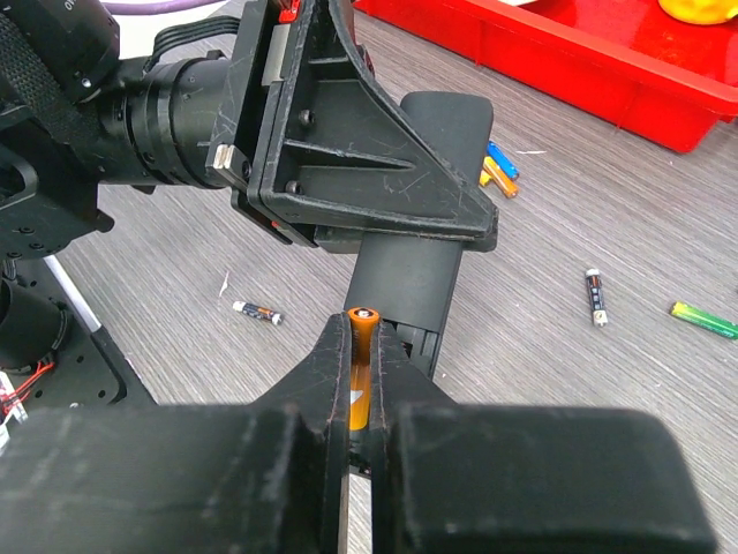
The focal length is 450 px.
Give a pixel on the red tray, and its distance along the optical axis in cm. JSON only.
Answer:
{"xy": [600, 81], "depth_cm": 36.1}

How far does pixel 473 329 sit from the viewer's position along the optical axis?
0.339 metres

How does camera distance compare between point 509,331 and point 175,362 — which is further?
point 175,362

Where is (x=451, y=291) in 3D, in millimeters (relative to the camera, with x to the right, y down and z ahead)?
(30, 5, 166)

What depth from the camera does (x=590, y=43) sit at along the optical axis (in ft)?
1.108

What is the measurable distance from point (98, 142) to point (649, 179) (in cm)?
39.1

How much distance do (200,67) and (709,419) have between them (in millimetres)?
360

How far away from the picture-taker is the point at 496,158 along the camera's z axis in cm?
38.8

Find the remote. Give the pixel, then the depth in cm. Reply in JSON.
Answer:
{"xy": [406, 277], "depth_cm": 16.3}

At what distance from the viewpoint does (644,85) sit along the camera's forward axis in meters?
0.337

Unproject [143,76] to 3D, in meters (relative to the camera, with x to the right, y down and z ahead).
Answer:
(-0.099, -0.087, 0.194)

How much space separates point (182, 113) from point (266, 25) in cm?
5.0

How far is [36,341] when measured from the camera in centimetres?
35.3

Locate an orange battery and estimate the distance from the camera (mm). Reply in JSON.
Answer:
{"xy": [361, 337], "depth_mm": 137}

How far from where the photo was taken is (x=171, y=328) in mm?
378

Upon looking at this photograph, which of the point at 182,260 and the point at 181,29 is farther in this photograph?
the point at 182,260

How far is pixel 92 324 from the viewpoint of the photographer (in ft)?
1.275

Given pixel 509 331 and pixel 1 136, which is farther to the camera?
pixel 509 331

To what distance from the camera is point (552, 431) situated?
0.033m

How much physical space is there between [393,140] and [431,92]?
0.096 feet

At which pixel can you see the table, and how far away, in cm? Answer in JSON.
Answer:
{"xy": [554, 231], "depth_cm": 36.2}
